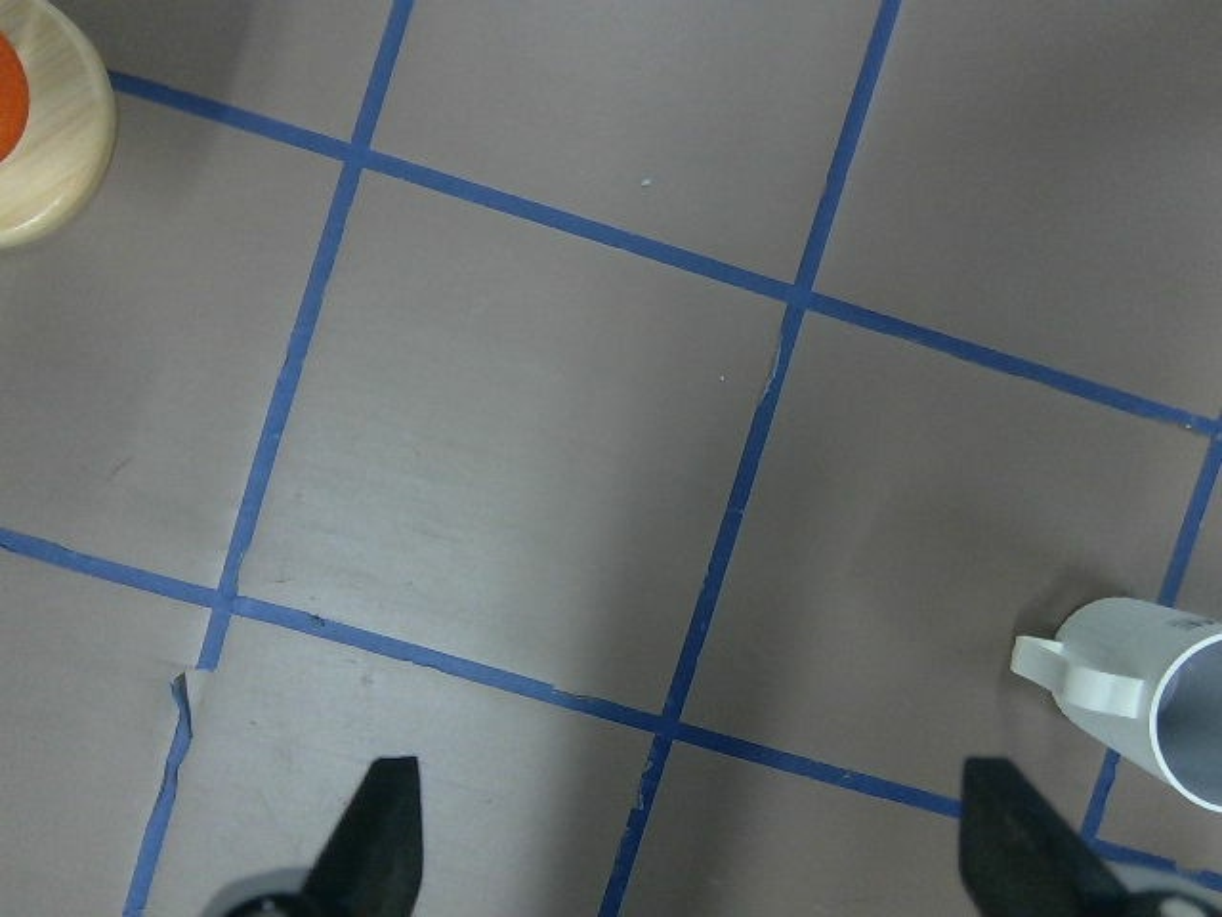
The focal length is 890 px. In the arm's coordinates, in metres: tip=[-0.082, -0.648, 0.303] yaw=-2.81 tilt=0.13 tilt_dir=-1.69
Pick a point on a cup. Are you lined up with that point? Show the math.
Cup: pixel (1131, 667)
Spot straight below the gripper: (613, 573)
Offset right in the image ≈ 0.234 m
Offset up in the image ≈ -0.042 m
Image right, in the arm's axes = (cos(yaw), sin(yaw)) = (cos(-2.81), sin(-2.81)) = (-0.946, -0.326)
Image up, in the arm's axes = (-sin(yaw), cos(yaw)) = (0.326, -0.946)
Move = offset right × image right + offset up × image up = 0.234 × (-0.946, -0.326) + (-0.042) × (0.326, -0.946) = (-0.235, -0.037) m
Target = tip + move = (-0.082, -0.648) + (-0.235, -0.037) = (-0.317, -0.685) m
Distance to move = √((-0.235)² + (-0.037)²) = 0.238 m
Lined up (within 0.02 m)? 0.238 ≥ 0.02, so no
